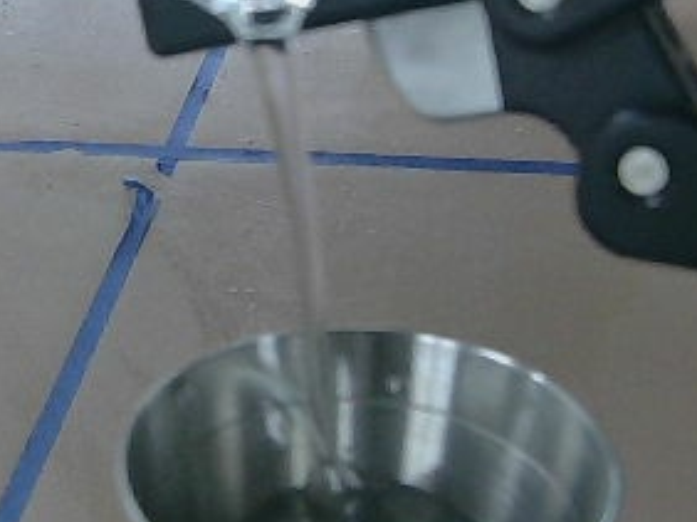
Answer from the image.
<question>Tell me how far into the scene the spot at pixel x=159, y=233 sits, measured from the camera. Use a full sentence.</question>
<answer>Measured from the camera, the spot at pixel x=159, y=233 is 0.509 meters away.</answer>
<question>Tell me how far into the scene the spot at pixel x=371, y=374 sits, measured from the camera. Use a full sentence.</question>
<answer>Measured from the camera, the spot at pixel x=371, y=374 is 0.189 meters away.</answer>
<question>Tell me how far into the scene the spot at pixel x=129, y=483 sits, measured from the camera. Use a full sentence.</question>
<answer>Measured from the camera, the spot at pixel x=129, y=483 is 0.163 meters away.</answer>
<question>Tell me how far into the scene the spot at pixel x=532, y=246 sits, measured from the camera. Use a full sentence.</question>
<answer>Measured from the camera, the spot at pixel x=532, y=246 is 0.494 meters away.</answer>
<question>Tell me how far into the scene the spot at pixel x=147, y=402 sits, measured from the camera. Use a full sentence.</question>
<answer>Measured from the camera, the spot at pixel x=147, y=402 is 0.174 meters away.</answer>
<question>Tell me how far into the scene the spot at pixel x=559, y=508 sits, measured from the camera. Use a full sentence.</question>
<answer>Measured from the camera, the spot at pixel x=559, y=508 is 0.178 meters away.</answer>
